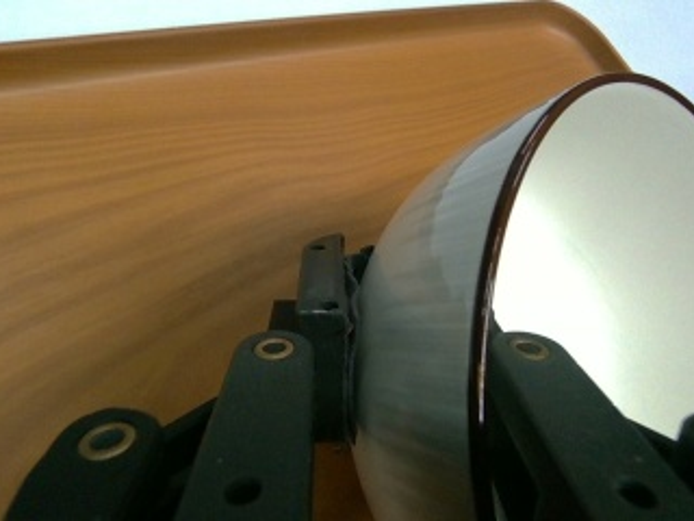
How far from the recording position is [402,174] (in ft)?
0.62

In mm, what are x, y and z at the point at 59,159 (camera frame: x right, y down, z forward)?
(-87, -30, 138)

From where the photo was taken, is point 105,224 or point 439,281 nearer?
point 439,281

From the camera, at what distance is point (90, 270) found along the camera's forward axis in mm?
130

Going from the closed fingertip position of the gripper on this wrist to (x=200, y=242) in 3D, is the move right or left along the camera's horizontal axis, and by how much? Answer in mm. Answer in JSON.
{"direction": "left", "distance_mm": 51}

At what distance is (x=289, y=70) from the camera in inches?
7.41

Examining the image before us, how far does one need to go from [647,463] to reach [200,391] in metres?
0.11

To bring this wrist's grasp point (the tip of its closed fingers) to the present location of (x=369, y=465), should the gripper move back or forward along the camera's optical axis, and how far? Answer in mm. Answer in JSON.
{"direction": "back", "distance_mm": 26}

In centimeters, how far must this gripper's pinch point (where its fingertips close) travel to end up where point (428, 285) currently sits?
3.2

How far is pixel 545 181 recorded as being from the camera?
0.17 metres

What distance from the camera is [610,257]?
180 mm

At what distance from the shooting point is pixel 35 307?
121 mm

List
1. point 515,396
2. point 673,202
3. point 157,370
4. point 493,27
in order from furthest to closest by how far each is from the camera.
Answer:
point 493,27 → point 673,202 → point 157,370 → point 515,396

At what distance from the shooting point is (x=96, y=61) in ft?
0.49

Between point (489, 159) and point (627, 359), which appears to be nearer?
point (489, 159)

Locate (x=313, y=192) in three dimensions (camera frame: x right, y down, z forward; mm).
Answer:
(-12, -25, 170)

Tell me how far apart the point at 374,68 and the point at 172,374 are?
0.503ft

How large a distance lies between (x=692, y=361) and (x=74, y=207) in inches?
8.43

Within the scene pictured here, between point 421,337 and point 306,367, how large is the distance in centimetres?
2.2

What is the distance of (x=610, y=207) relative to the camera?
0.563ft

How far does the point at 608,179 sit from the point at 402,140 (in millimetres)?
78

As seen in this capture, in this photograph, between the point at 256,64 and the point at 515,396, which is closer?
the point at 515,396

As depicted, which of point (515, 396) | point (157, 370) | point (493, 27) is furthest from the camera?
point (493, 27)

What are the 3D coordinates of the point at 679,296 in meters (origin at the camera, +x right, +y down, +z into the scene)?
(0.121, 0.013, 0.175)

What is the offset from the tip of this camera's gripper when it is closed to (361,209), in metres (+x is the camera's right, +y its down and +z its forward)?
(0.000, -0.026, 0.061)

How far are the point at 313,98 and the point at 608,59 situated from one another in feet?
0.64

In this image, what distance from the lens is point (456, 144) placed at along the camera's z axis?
0.687ft
